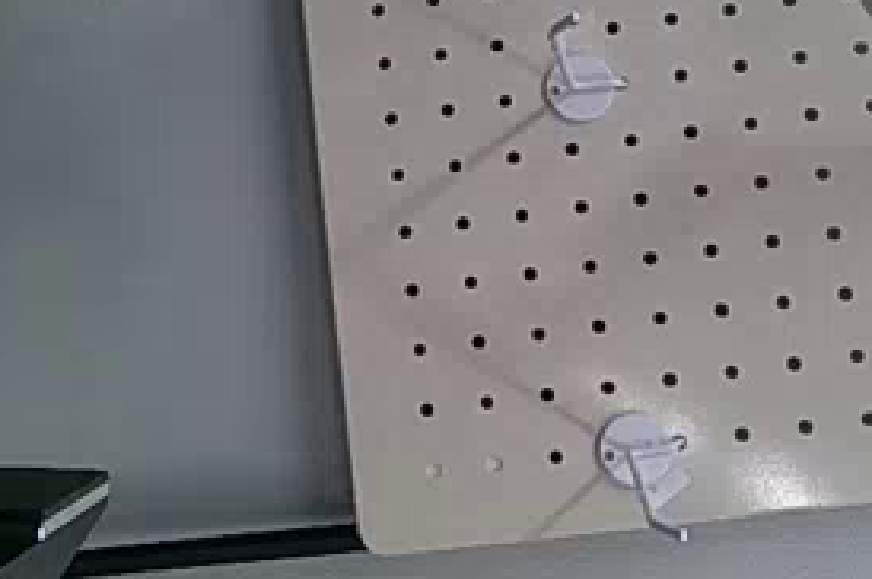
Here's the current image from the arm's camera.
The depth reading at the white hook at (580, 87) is 0.338 m.
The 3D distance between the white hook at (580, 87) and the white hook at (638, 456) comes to 0.178 m.
